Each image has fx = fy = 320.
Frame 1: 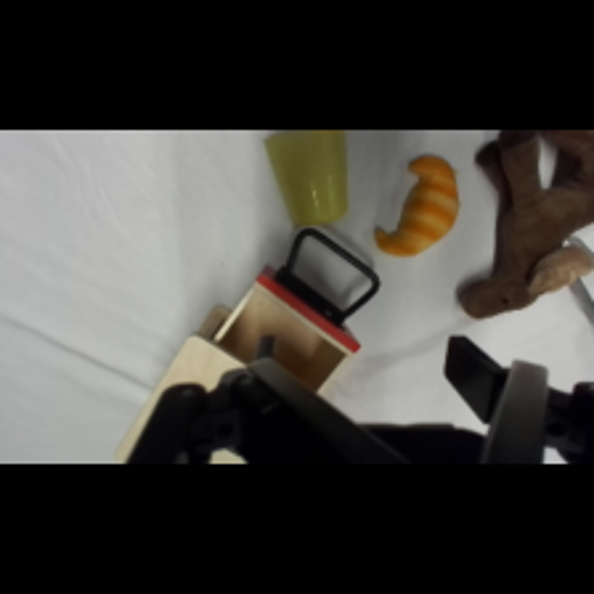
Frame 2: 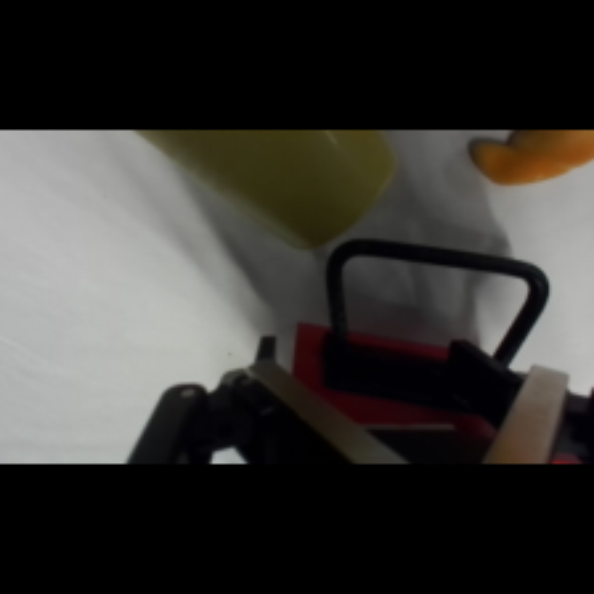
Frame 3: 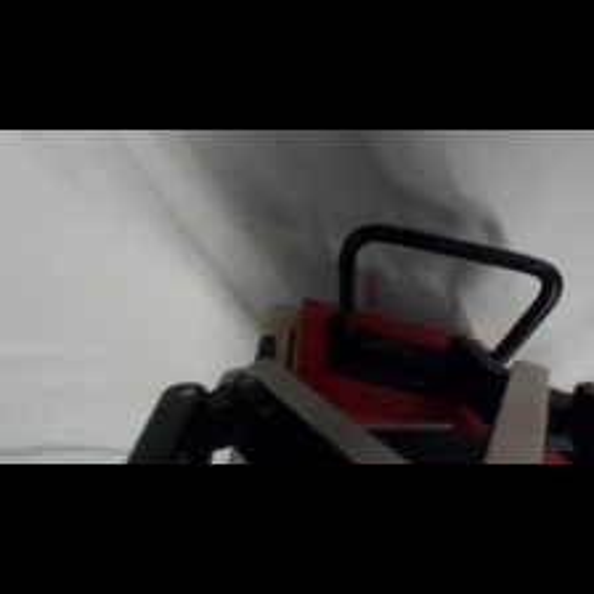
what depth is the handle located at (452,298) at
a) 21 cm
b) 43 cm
a) 21 cm
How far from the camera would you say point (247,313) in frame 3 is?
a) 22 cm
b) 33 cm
a) 22 cm
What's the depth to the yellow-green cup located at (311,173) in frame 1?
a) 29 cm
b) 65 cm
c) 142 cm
a) 29 cm
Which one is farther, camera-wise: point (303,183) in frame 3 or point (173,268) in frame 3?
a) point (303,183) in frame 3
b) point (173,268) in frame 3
b) point (173,268) in frame 3
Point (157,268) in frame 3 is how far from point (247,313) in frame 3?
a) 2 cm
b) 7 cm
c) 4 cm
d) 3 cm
b) 7 cm
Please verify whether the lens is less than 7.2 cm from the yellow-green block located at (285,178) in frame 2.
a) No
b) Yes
a) No
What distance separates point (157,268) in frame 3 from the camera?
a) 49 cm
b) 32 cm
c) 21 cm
c) 21 cm
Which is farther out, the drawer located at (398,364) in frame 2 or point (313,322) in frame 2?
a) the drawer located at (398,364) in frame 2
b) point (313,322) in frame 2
b) point (313,322) in frame 2
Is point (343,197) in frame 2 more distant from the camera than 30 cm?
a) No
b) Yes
a) No
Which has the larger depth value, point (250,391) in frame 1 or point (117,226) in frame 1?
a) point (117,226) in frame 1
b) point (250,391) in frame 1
a) point (117,226) in frame 1
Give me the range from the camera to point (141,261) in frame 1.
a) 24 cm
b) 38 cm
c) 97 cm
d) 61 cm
b) 38 cm
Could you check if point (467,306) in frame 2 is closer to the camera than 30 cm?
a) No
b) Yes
b) Yes
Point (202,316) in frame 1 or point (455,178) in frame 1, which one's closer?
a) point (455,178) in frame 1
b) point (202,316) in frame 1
a) point (455,178) in frame 1
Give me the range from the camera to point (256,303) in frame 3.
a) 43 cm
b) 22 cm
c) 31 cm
b) 22 cm
